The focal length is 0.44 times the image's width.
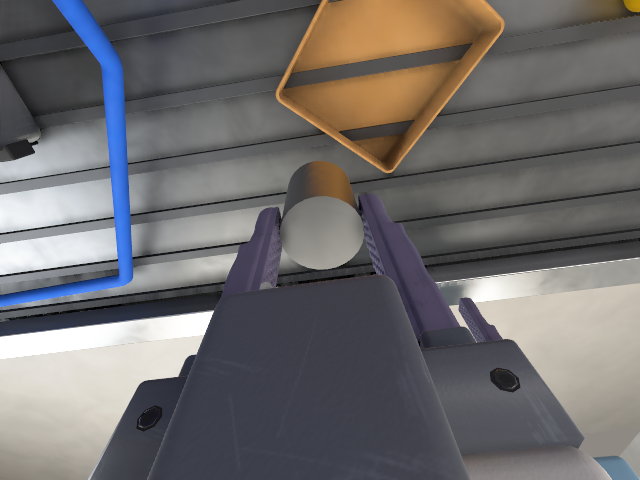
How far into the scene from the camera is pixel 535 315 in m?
1.826

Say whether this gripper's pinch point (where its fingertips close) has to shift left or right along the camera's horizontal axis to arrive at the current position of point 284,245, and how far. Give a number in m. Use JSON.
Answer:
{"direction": "left", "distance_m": 0.019}

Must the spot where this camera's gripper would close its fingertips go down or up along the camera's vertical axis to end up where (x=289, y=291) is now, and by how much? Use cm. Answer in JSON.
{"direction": "down", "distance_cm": 2.3}

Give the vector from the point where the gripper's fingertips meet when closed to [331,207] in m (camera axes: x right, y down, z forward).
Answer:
(0.006, -0.001, -0.022)

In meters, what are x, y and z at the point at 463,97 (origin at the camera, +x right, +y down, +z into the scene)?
(0.194, -0.193, 0.400)

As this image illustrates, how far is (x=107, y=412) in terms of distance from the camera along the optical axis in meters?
2.274

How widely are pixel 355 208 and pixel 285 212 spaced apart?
0.036 metres

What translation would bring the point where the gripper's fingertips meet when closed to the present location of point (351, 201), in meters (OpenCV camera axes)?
(0.016, -0.005, -0.015)

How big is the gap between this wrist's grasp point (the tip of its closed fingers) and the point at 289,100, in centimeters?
27.3

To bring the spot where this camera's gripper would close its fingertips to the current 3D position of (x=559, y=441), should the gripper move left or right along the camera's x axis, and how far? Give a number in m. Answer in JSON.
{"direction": "right", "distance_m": 0.036}

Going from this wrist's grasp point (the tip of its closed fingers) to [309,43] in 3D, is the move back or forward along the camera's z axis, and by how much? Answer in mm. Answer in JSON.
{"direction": "forward", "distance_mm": 193}

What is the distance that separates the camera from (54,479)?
2.847 m

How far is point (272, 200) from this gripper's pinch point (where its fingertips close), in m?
0.308

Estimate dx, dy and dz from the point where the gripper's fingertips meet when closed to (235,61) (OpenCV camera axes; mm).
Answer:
(-107, -210, 205)

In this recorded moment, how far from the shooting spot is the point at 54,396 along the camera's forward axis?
2152 mm

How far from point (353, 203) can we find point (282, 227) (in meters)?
0.039

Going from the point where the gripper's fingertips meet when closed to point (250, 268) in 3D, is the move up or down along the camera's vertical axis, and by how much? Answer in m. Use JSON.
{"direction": "down", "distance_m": 0.026}

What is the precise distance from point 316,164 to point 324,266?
67 mm

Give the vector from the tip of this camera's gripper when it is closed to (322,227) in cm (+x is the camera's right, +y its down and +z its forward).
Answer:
(0.1, 0.8, -1.6)

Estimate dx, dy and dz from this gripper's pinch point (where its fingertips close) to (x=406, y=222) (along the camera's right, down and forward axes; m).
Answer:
(0.143, -0.014, 0.321)
